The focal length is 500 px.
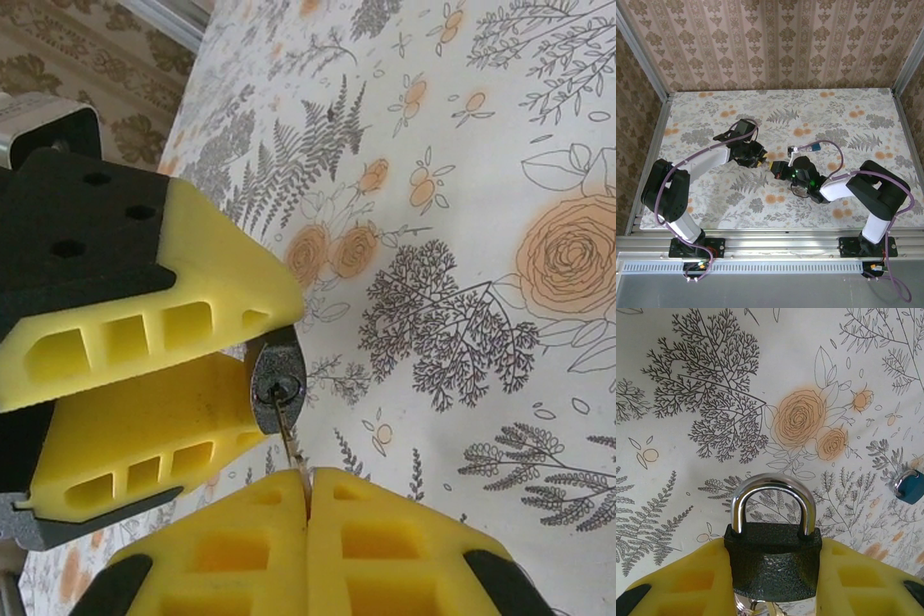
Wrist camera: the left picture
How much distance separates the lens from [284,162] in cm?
33.0

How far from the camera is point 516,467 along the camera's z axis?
14.7 cm

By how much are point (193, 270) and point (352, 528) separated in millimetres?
51

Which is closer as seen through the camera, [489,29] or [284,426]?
[284,426]

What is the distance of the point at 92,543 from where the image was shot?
1.245ft

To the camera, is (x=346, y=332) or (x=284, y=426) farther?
(x=346, y=332)

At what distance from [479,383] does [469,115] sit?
0.113 m

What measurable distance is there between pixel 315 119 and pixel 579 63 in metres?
0.172

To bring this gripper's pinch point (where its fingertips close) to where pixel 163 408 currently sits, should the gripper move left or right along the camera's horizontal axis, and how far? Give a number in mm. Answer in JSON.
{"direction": "left", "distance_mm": 35}

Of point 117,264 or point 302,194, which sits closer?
point 117,264

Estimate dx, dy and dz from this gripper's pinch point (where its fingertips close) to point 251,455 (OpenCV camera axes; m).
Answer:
(-0.028, 0.039, 0.159)

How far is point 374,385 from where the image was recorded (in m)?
0.201

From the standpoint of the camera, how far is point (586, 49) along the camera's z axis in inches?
6.85

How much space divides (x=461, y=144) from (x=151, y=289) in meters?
0.163

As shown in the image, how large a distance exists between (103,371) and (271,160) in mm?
280

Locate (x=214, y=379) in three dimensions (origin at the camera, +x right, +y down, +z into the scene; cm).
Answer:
(-2.5, 1.9, 13.2)

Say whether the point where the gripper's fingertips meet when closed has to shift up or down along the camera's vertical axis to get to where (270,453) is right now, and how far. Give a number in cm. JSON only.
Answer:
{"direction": "down", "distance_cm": 3.5}

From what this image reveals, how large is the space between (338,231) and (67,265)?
18.6cm

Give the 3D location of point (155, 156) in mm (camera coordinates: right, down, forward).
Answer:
(-205, -203, 670)

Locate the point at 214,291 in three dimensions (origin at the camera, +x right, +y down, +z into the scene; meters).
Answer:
(-0.018, -0.003, 0.095)

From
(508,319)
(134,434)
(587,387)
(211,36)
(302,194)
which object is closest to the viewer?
(134,434)

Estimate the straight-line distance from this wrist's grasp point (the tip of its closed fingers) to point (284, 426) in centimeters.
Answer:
2.9

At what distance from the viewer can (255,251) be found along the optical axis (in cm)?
11.2

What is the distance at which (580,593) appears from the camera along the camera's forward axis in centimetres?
12.4

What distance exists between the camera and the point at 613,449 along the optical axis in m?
0.129

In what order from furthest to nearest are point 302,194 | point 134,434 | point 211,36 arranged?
point 211,36 → point 302,194 → point 134,434

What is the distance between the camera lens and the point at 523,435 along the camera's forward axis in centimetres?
14.8
